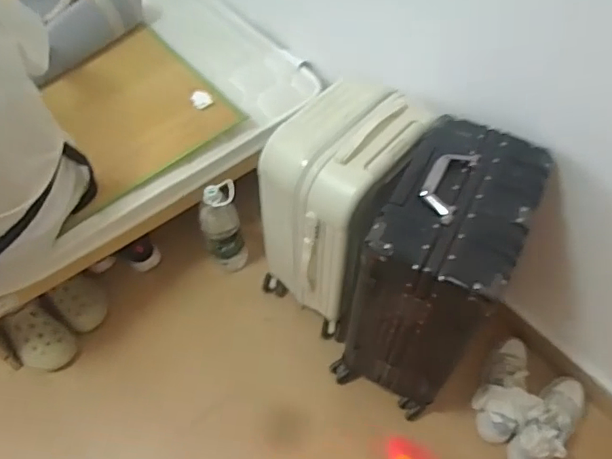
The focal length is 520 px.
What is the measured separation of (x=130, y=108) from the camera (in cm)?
149.9

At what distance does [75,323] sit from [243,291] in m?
0.497

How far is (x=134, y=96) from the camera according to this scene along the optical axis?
1.533 metres

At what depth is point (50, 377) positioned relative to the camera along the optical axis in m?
1.484

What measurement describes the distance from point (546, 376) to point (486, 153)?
0.767 meters

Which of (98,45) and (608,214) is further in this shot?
(98,45)

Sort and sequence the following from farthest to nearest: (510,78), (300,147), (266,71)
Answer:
(266,71), (510,78), (300,147)

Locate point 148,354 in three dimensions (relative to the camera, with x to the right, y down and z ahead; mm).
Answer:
(-482, 380, 1593)

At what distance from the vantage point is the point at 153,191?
1.382 m

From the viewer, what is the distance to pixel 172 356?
5.263ft

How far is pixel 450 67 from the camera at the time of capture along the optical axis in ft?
4.545

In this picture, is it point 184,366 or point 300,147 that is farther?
point 184,366

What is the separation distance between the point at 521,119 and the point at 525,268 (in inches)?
15.42

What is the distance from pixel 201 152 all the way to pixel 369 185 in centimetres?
58.5

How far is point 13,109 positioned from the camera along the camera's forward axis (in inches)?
39.61

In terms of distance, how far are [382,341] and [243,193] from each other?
2.197ft

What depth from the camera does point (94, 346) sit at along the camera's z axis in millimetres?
1547

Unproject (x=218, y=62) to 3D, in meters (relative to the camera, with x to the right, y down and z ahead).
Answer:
(-0.285, -0.545, 1.708)

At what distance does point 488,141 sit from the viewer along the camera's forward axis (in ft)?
3.431

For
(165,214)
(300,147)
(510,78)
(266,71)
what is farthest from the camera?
(266,71)

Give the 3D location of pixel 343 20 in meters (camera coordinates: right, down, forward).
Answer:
(0.107, -0.591, 1.478)

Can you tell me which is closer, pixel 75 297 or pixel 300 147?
pixel 300 147

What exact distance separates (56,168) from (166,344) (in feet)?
2.216
